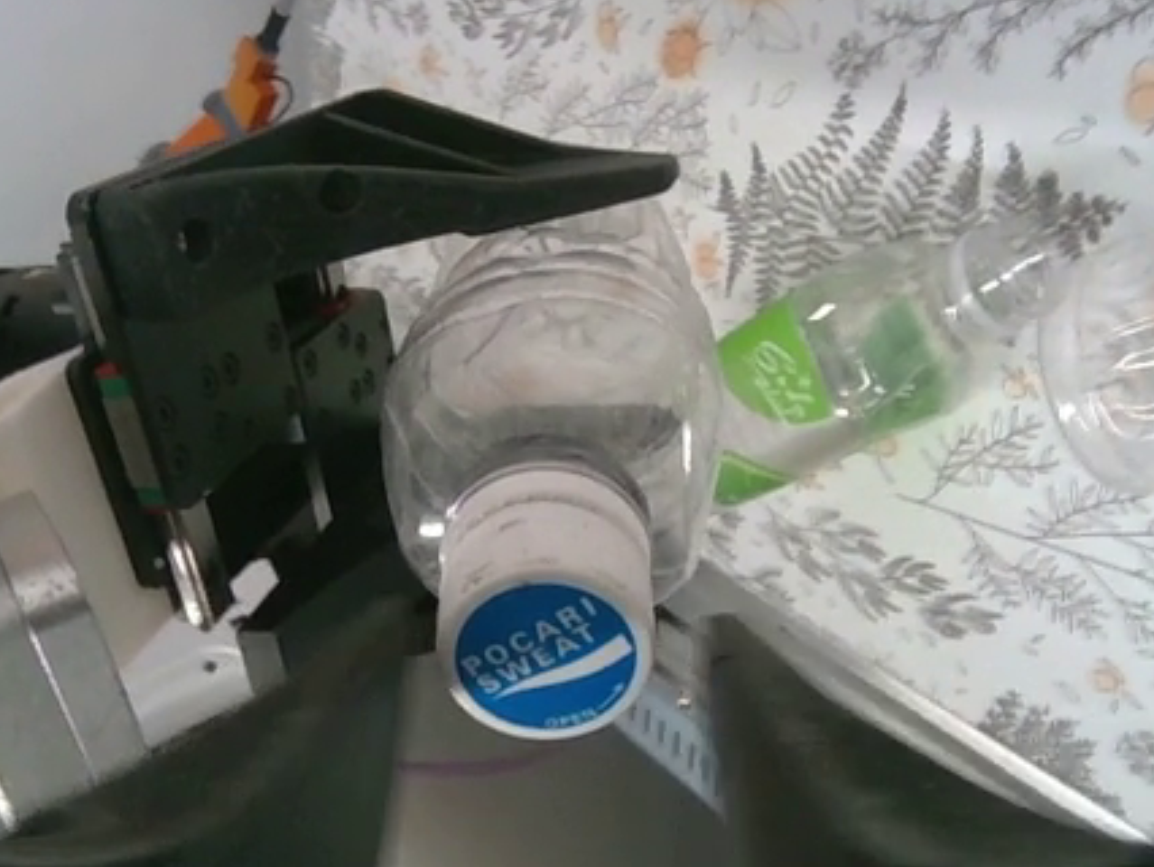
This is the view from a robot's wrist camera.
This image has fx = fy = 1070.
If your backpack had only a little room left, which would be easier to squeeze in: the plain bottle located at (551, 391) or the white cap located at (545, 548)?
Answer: The white cap.
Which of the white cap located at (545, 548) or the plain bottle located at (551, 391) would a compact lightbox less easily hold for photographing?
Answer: The plain bottle.
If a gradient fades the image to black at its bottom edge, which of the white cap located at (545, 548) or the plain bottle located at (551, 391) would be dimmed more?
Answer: The white cap.
